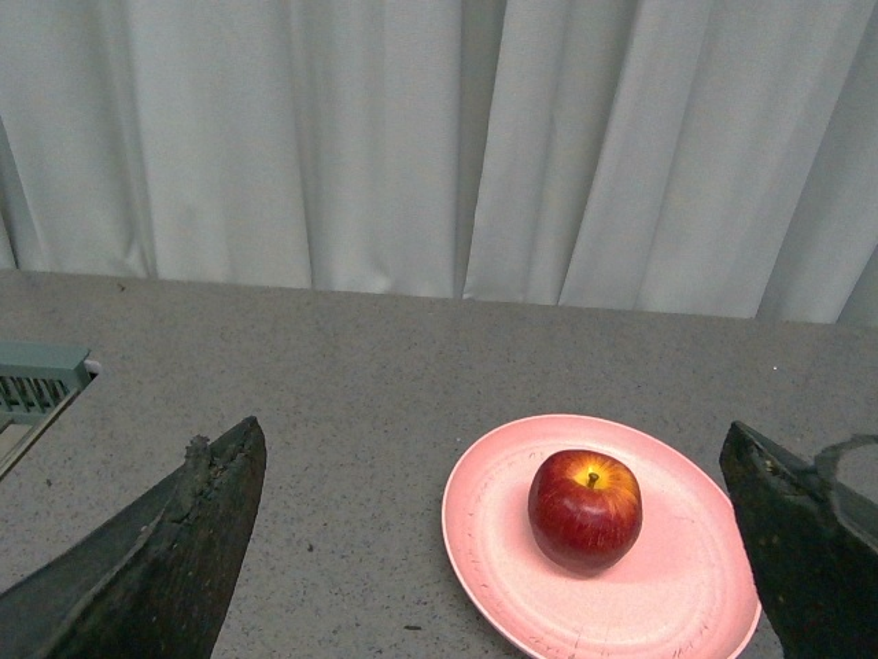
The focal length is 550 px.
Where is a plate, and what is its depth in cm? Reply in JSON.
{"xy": [678, 600], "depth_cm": 37.3}
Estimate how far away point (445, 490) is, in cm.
41.5
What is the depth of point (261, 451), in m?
0.10
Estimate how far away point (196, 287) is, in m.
0.72
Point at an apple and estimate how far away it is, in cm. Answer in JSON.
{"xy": [583, 497], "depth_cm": 36.0}
